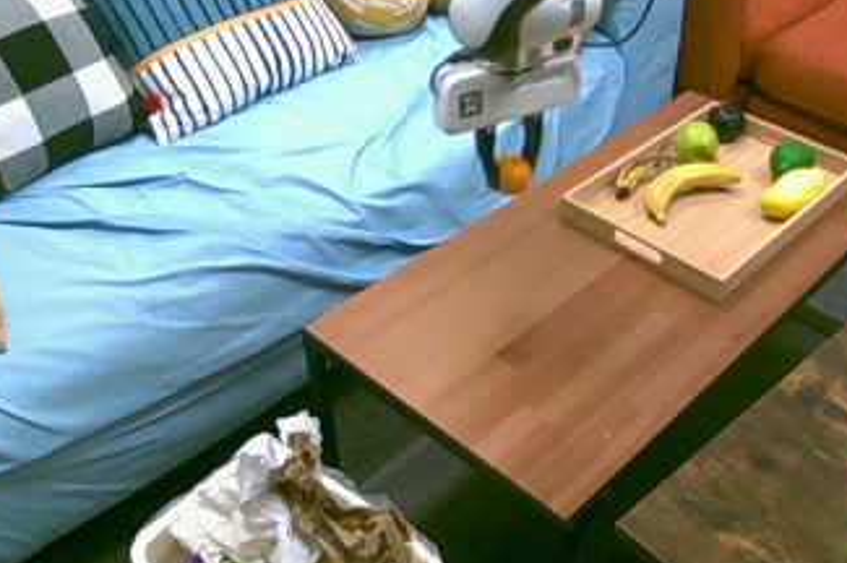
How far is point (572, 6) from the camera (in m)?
1.113
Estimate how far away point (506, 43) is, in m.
1.075
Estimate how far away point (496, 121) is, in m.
1.276
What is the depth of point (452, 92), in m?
1.226
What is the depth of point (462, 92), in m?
1.233
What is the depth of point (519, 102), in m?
1.281
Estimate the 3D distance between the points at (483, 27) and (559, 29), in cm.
9.4
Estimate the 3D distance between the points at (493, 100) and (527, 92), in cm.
4.8
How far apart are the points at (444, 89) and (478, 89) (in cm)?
4.3
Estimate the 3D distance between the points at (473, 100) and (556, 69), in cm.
11.9
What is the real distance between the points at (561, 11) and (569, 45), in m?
0.158
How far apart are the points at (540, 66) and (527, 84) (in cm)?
2.8
